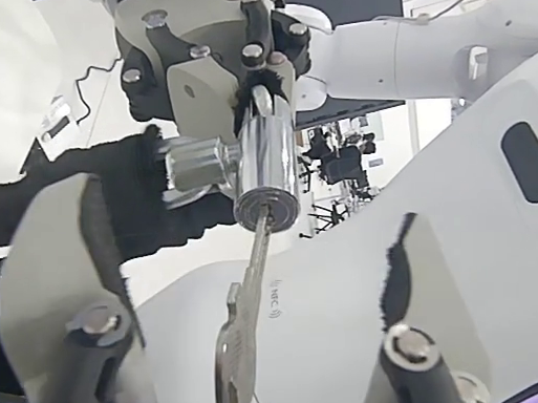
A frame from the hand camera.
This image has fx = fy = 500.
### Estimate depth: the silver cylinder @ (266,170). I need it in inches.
5.6 in

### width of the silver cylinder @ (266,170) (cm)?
1.6 cm

